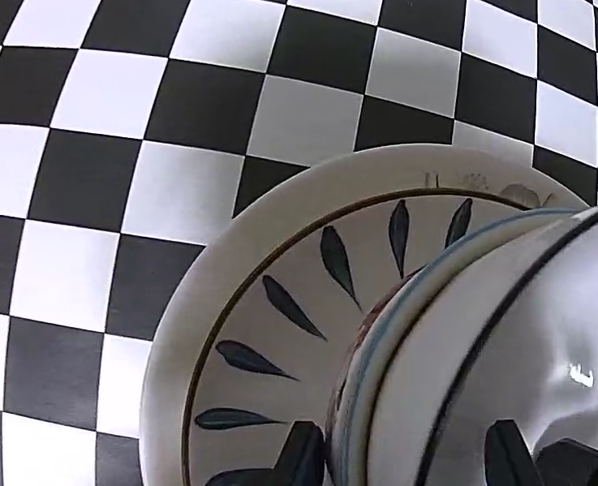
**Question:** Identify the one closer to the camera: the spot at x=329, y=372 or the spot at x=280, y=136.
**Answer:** the spot at x=329, y=372

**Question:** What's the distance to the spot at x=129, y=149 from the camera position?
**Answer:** approximately 18.3 centimeters

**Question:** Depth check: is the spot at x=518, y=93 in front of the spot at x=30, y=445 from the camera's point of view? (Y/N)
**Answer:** N

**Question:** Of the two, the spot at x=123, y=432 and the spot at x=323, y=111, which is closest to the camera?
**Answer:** the spot at x=123, y=432

